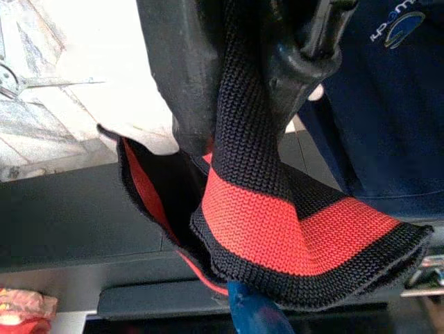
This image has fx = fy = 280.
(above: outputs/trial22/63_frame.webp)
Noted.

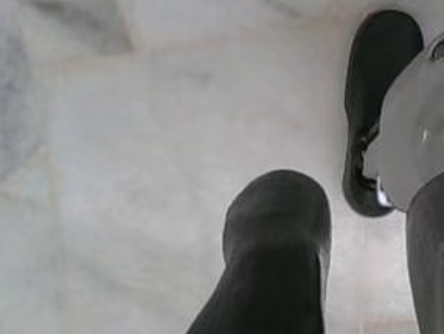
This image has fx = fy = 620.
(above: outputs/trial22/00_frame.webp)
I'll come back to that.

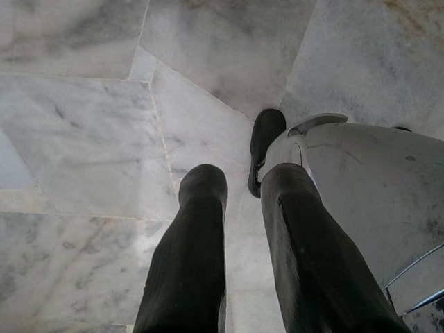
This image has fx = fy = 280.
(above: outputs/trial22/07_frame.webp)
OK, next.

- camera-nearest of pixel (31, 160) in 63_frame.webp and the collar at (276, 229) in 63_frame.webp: The collar at (276, 229) in 63_frame.webp.
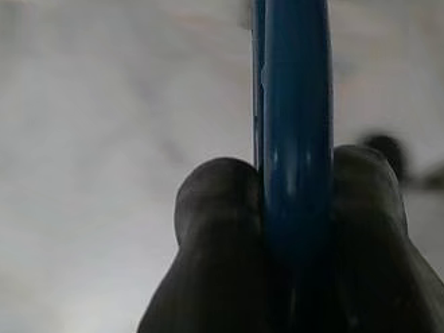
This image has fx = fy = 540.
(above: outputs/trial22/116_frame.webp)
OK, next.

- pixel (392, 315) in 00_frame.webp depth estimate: 622 millimeters.
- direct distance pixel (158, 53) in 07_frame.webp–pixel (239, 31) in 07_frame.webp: 169 millimeters.
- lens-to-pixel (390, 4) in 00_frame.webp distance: 562 millimeters.
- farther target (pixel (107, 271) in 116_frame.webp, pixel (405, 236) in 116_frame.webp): Pixel (107, 271) in 116_frame.webp.
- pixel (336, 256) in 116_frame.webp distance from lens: 69 millimeters.
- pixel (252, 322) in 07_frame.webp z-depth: 718 millimeters.
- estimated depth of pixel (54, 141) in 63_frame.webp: 1095 millimeters.
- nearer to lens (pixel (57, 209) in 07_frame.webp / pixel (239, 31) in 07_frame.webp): Pixel (239, 31) in 07_frame.webp.
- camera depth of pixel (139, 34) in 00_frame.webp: 614 millimeters.
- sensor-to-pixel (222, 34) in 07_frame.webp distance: 548 millimeters.
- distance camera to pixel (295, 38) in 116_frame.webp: 69 millimeters.
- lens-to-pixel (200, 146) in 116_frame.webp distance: 606 millimeters.
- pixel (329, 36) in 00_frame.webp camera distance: 579 millimeters.
